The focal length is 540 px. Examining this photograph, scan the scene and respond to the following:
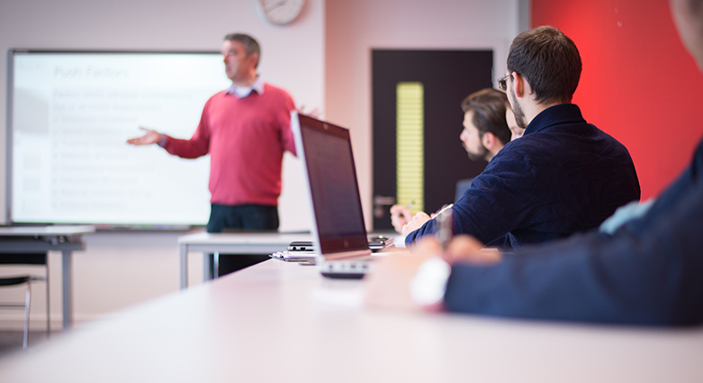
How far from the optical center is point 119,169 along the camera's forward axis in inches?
179

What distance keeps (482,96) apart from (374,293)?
2.12 m

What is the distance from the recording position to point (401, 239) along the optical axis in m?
2.17

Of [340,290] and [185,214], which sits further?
[185,214]

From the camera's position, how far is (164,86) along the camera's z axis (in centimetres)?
451

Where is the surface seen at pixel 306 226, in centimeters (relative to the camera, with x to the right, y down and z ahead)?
(-38, 30, 460)

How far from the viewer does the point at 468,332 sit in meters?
0.60

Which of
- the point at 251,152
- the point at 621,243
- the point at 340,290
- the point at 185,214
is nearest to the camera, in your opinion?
the point at 621,243

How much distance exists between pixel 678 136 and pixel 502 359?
6.21ft

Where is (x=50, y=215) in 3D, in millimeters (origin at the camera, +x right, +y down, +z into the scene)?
(-2517, 204, 4546)

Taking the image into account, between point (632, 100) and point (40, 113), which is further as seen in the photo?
point (40, 113)

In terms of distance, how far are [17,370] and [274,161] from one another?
3.05m

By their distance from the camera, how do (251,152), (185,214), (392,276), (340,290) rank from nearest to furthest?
(392,276), (340,290), (251,152), (185,214)

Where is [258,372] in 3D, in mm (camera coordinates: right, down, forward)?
(-86, 168, 500)

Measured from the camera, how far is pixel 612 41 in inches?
109

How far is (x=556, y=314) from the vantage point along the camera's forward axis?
0.59m

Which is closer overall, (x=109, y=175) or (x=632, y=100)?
(x=632, y=100)

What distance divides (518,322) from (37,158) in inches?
191

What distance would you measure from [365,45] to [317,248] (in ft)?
13.2

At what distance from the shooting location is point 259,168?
11.3ft

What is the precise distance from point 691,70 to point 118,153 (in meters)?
4.13

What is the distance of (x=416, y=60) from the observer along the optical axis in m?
4.82

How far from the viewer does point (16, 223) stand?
177 inches
